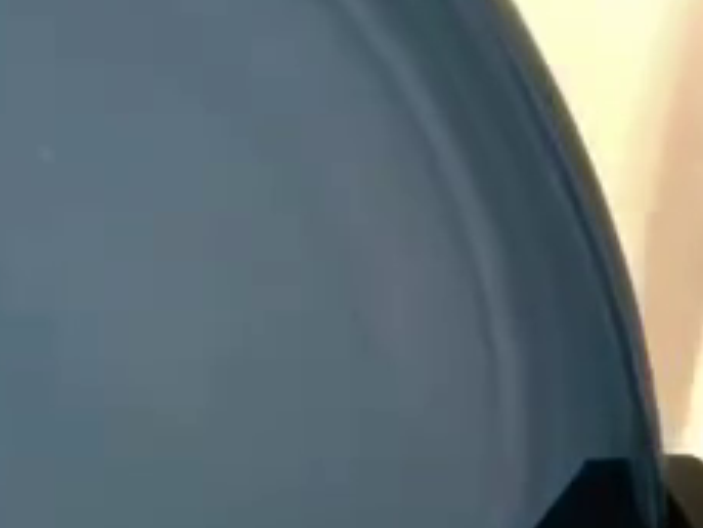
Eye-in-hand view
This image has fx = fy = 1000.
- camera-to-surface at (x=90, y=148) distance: 124mm
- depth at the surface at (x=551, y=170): 94mm
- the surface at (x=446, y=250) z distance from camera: 106mm
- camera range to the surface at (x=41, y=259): 134mm
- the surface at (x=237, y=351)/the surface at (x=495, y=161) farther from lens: The surface at (x=237, y=351)
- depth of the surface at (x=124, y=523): 143mm
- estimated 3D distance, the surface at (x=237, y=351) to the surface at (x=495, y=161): 45mm
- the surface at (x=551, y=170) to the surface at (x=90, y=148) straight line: 58mm
